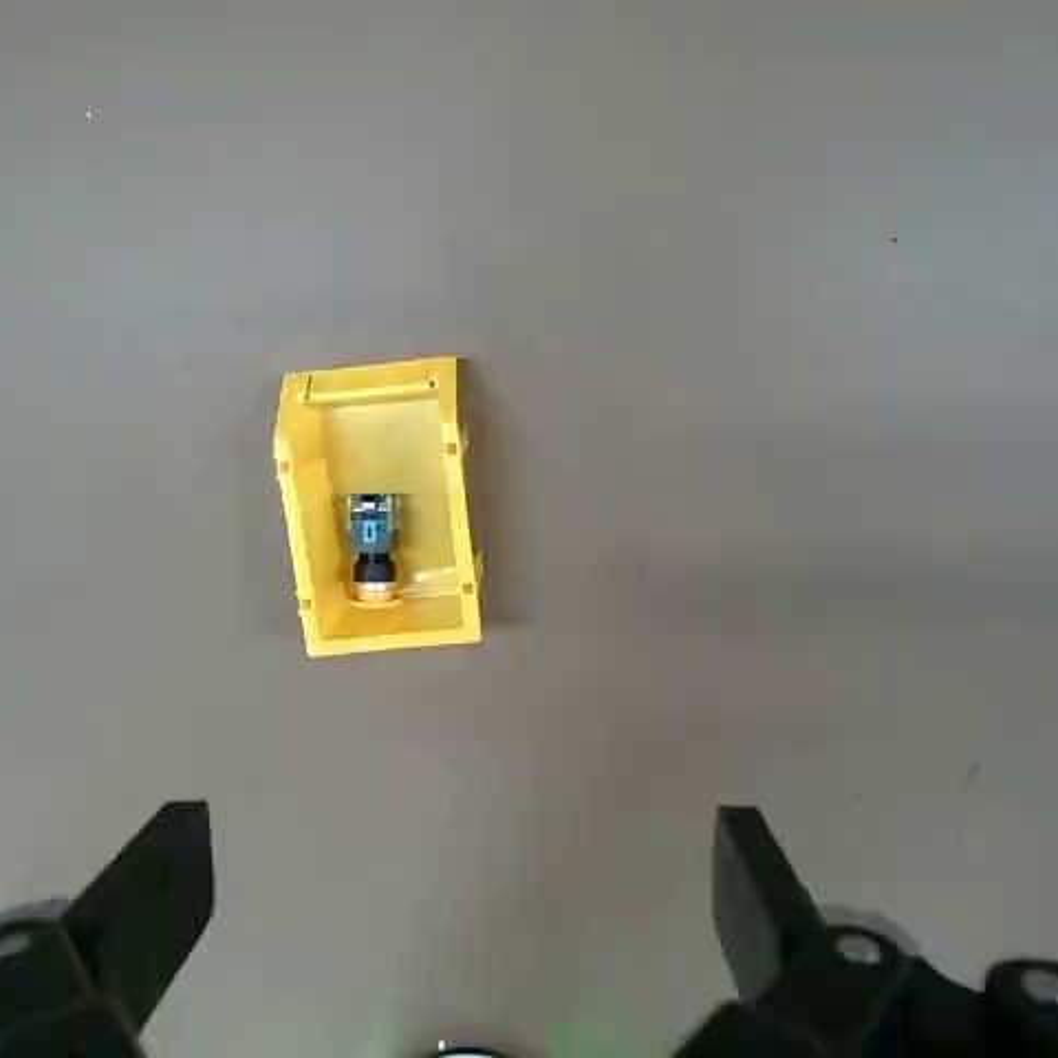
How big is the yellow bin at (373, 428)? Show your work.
Actual span ≈ 18.3 cm
Opposite edges: (361, 365), (391, 648)
Apparent span = √((391 − 361)² + (648 − 365)²) = 285 px
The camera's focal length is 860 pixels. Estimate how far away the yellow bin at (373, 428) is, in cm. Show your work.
Depth = focal length × actual span ÷ apparent span = 860 × 18.3 ÷ 285 = 55.2 cm
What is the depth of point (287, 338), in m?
0.581
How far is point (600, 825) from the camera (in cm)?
65.6
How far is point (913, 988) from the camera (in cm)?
9.1
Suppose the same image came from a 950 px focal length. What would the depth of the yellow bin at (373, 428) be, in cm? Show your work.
Depth = focal length × actual span ÷ apparent span = 950 × 18.3 ÷ 285 = 61.0 cm
